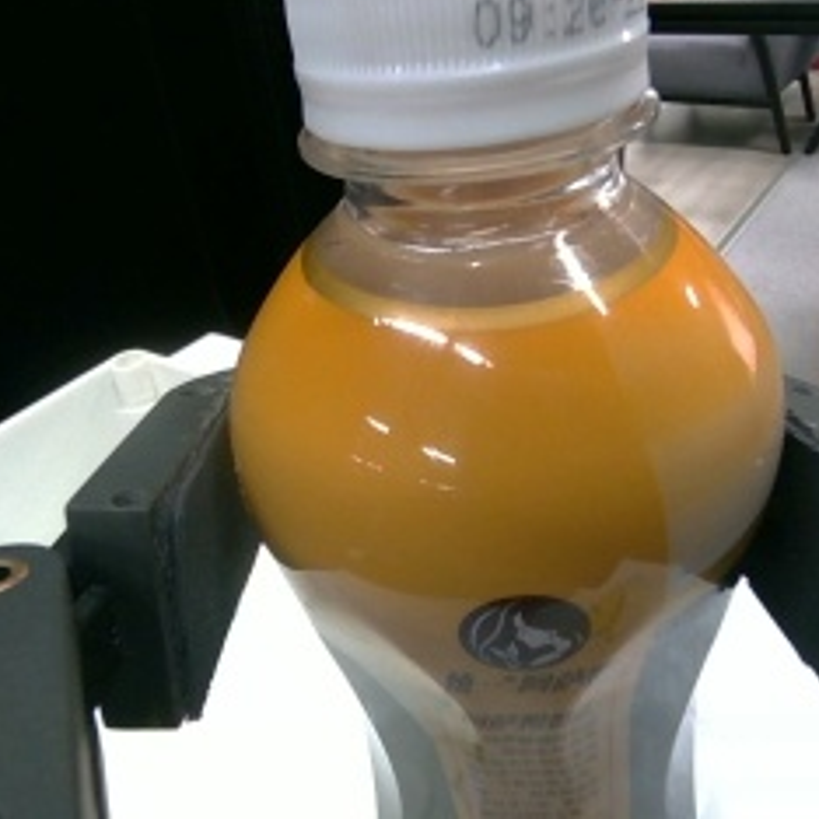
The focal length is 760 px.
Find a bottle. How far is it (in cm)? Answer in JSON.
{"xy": [505, 390], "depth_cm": 6.4}
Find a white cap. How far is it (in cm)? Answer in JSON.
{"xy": [439, 61], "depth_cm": 6.0}
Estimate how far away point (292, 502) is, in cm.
7.2
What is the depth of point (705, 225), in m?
2.456
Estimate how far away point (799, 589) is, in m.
0.085
